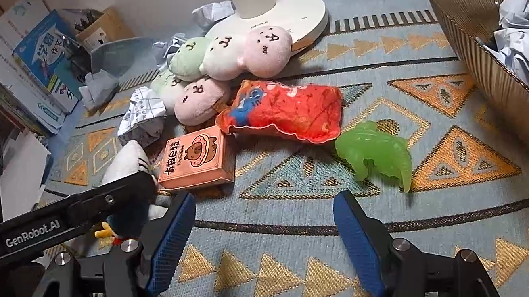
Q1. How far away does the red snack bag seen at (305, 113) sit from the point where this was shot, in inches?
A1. 6.2 in

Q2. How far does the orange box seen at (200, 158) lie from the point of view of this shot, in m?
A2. 0.169 m

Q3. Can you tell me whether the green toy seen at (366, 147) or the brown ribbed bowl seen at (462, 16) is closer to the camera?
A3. the green toy

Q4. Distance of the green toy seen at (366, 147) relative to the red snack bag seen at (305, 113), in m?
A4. 0.047 m

